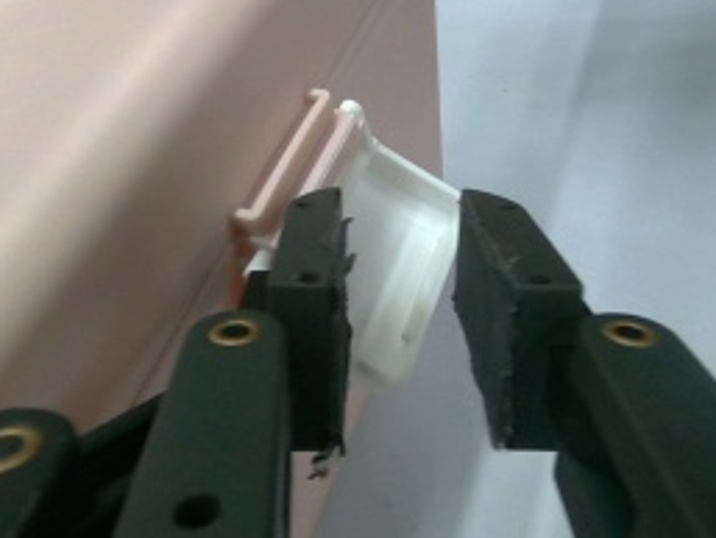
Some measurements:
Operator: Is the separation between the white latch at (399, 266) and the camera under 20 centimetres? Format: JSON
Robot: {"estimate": true}
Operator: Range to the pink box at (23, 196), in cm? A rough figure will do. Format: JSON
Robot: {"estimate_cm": 8}
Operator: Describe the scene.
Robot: A dark two-fingered gripper reaches toward a white plastic flap attached to a large, smooth pink object. The flap sits between the open fingers, and a plain pale grey-blue surface fills the right side. The view is slightly blurry.
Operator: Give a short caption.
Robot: Gripper at a white plastic clip
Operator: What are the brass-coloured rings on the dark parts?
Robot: They are metal-rimmed holes at the joints of the gripper.
